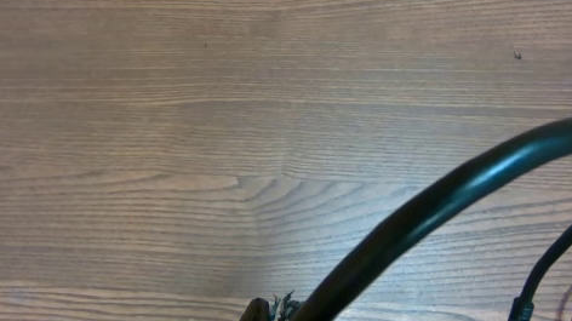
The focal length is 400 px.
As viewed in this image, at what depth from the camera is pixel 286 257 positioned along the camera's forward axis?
15.42 inches

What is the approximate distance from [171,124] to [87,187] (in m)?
0.112

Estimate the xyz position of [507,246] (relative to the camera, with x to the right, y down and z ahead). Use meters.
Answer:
(0.222, 0.087, 0.391)

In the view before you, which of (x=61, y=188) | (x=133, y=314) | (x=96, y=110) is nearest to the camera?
(x=133, y=314)

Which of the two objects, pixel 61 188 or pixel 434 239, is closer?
pixel 434 239

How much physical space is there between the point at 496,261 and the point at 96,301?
0.400m

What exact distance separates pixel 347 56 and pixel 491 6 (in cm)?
18.9

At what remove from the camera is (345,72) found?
1.505ft

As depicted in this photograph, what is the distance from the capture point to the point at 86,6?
1.632ft

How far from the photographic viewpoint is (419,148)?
42.7 centimetres

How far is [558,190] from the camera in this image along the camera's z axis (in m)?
0.409

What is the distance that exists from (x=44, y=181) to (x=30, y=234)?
0.059 metres

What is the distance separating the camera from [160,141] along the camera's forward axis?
1.429ft

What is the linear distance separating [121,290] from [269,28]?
1.101 ft

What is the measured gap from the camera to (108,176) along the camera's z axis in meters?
0.424

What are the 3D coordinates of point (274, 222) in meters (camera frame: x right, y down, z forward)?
(-0.012, 0.064, 0.404)

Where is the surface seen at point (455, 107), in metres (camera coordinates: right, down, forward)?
(0.188, -0.059, 0.442)

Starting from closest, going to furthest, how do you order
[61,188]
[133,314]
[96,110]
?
[133,314] < [61,188] < [96,110]

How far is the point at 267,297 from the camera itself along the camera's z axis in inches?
14.95

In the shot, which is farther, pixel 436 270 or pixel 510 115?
pixel 510 115

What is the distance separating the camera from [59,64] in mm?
471

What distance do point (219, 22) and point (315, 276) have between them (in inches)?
12.55

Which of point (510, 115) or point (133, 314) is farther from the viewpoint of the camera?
point (510, 115)
